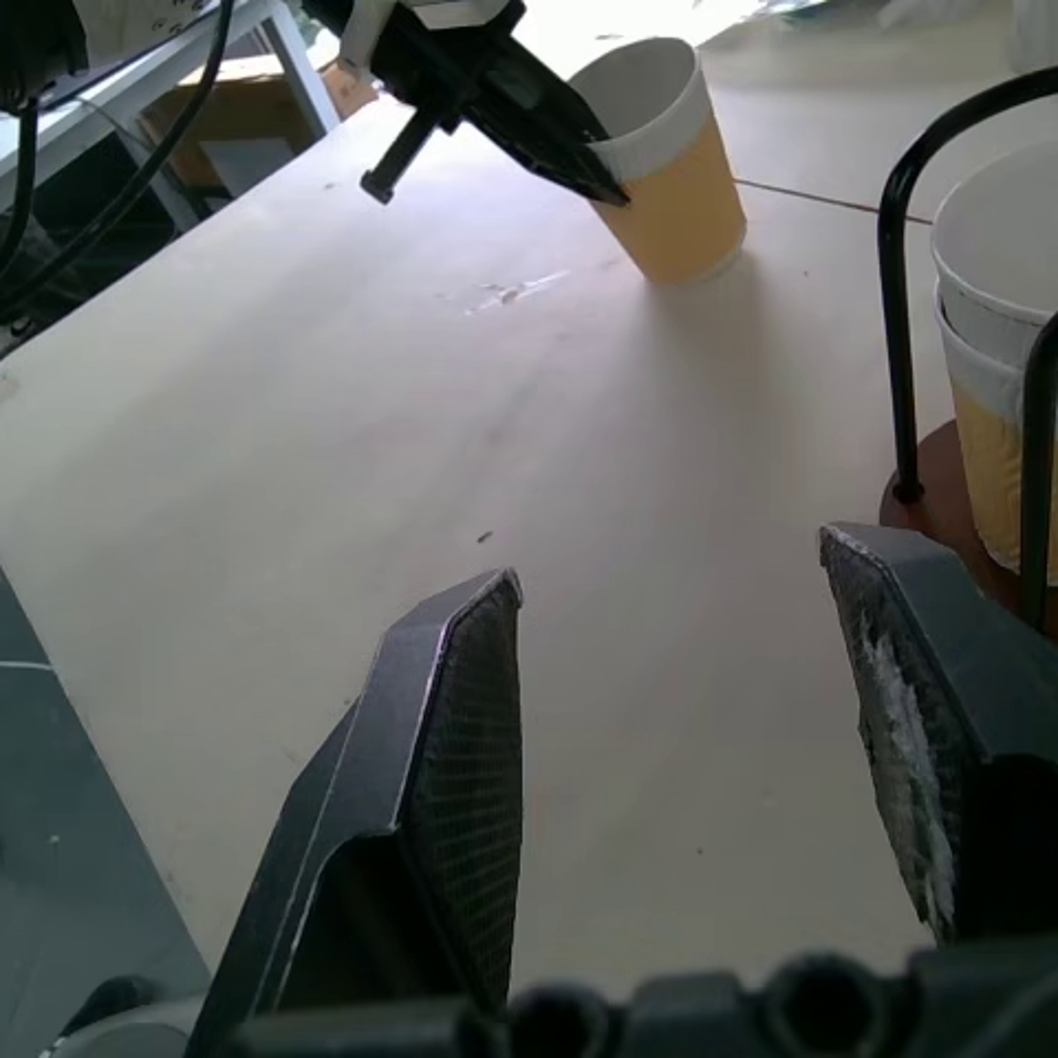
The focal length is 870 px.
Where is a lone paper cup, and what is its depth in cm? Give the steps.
Location: (664, 157)
Endpoints: (622, 48), (688, 279)
Size in the image = √((688 - 622)² + (279 - 48)²) = 240 px
Physical size ≈ 10.1 cm
Distance = focal length · physical size / size in the image = 870 · 10.1 / 240 = 36.6 cm
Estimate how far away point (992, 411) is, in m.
0.203
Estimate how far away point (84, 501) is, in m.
0.458
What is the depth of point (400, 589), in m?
0.343
